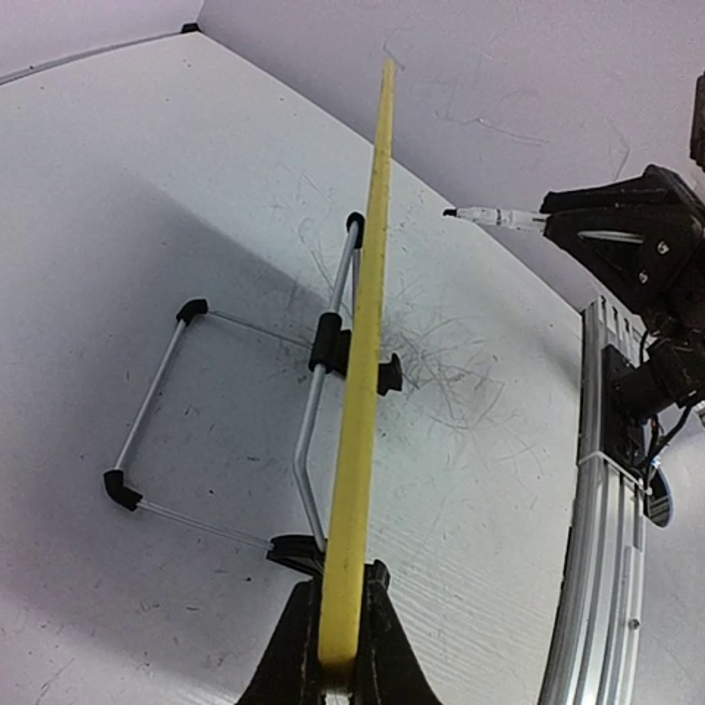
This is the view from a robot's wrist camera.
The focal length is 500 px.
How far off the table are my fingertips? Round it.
Around 19 centimetres
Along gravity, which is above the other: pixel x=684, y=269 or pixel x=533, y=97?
Pixel x=684, y=269
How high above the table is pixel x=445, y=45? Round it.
Around 16 centimetres
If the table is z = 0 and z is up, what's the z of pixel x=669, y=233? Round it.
Around 24 centimetres
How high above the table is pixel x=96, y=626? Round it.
Around 0 centimetres
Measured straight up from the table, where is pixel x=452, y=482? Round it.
Around 0 centimetres
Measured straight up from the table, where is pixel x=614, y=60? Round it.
Around 29 centimetres
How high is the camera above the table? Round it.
Around 28 centimetres
